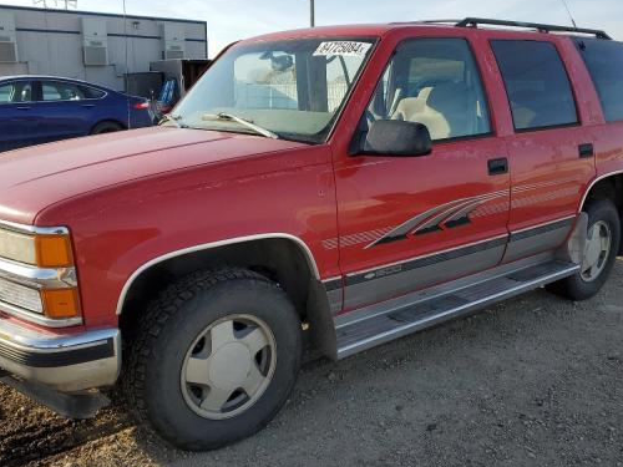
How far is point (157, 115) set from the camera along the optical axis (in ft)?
15.5

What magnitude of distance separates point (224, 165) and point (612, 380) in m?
2.59

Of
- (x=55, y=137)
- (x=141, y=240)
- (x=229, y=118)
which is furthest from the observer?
(x=55, y=137)

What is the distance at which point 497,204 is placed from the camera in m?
3.78

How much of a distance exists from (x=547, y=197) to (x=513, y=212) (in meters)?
0.39

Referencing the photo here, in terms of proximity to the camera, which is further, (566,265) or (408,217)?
(566,265)

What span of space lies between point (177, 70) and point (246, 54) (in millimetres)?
20034

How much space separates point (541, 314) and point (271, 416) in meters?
2.52

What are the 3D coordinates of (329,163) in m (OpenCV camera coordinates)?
(0.09, -0.33, 2.93)

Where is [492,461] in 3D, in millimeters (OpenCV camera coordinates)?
(825, 1038, 2814)

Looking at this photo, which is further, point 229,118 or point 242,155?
point 229,118

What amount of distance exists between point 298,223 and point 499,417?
4.82 ft

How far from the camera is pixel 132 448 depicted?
9.36 feet

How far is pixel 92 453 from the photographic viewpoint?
9.19 feet

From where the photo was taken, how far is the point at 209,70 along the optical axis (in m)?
4.11

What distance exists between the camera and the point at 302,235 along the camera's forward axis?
2863mm

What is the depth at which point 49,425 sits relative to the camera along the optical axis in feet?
9.89

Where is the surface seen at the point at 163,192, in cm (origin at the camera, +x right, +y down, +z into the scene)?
(-59, -17, 246)

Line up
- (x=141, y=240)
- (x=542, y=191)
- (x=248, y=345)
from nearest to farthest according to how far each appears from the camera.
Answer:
(x=141, y=240) → (x=248, y=345) → (x=542, y=191)

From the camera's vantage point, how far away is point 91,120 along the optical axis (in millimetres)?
11264

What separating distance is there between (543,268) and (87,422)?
316 centimetres

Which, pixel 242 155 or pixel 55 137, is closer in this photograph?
pixel 242 155

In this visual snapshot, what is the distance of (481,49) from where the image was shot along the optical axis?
12.5 ft
